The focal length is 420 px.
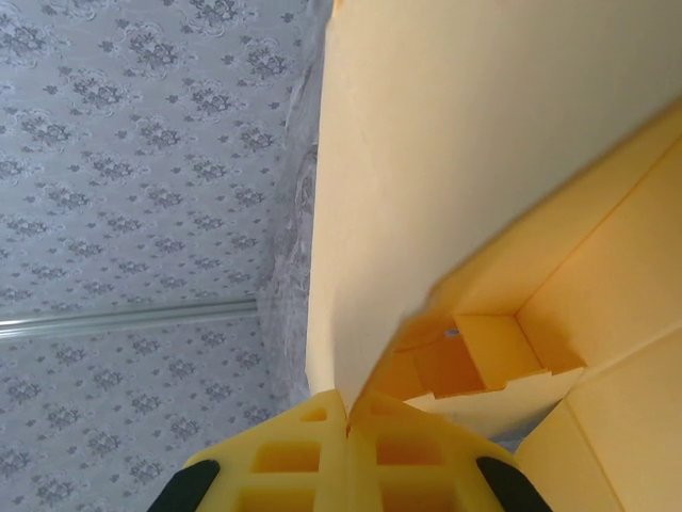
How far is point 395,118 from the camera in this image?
6.4 cm

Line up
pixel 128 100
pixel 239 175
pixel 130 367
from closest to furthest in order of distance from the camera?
pixel 128 100 < pixel 239 175 < pixel 130 367

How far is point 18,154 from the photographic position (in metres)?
0.519

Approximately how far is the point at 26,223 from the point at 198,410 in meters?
0.424

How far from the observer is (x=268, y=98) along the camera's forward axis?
0.553 m

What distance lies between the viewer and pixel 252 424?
0.783 meters

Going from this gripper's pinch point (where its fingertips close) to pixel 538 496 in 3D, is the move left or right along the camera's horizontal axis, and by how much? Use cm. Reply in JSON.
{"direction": "right", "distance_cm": 2.5}

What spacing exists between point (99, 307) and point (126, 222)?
256 mm

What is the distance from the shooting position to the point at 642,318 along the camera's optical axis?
0.425 feet

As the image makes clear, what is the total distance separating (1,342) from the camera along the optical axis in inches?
29.89

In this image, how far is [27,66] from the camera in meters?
0.444

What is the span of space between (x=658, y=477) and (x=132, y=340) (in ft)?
2.855

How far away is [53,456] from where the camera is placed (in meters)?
0.673

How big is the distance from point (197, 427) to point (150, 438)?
7.9 centimetres

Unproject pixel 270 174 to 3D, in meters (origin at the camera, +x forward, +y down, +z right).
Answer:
(0.659, -0.130, -0.115)

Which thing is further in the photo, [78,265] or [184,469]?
[78,265]

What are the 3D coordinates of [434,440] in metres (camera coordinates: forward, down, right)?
(0.070, 0.031, 0.016)

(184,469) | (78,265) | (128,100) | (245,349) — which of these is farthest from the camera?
(245,349)

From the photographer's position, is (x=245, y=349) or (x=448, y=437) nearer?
(x=448, y=437)

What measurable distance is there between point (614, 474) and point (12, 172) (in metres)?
0.680

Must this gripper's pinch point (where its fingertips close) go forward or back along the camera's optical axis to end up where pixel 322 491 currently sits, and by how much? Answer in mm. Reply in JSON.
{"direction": "back", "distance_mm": 37}

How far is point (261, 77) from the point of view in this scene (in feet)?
1.732

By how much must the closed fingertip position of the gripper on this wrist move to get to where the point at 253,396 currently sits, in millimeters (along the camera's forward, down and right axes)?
(723, 239, -177)

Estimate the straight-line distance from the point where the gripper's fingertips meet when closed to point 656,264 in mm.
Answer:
107

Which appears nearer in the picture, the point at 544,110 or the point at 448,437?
the point at 544,110

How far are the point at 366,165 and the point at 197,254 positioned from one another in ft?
2.451

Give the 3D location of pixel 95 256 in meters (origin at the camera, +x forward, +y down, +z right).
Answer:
(0.701, 0.000, -0.419)
